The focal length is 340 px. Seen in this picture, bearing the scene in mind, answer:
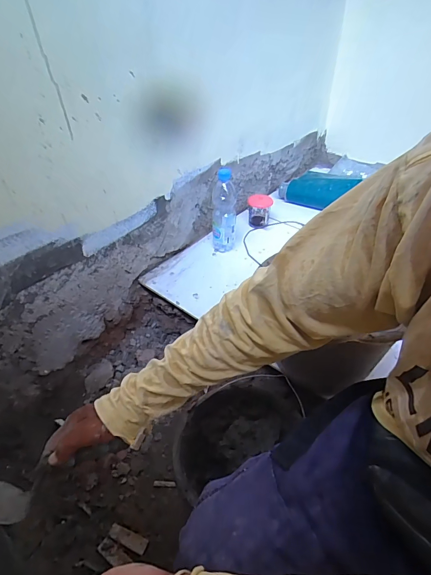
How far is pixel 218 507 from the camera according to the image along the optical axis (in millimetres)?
408

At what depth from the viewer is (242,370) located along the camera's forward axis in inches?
16.83

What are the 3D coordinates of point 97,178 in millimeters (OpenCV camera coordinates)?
(-241, -223, 701)

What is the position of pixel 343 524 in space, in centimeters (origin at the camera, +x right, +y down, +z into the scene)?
(13.7, 25.4, 36.6)

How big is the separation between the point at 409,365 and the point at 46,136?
63.8 cm

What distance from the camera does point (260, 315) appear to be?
0.38 m

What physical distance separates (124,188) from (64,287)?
0.26m

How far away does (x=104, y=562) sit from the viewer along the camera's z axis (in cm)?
59.8

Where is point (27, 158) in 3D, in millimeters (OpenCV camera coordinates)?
(-322, -220, 583)

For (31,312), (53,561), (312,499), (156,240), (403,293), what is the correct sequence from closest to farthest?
(403,293) < (312,499) < (53,561) < (31,312) < (156,240)

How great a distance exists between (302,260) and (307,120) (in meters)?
1.28

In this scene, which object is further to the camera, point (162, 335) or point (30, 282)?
point (162, 335)

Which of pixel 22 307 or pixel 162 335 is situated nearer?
pixel 22 307

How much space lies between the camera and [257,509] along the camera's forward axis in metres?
0.38

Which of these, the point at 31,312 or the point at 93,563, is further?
the point at 31,312

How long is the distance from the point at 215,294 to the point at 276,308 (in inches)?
20.58

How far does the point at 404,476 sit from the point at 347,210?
0.26m

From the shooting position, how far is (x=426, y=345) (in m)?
0.26

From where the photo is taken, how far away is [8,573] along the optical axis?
0.57 meters

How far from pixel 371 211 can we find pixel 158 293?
2.306 ft

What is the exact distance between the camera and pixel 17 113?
545 millimetres

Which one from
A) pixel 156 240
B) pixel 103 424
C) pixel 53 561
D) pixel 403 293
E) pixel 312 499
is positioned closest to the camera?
pixel 403 293

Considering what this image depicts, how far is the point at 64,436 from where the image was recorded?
1.360 ft
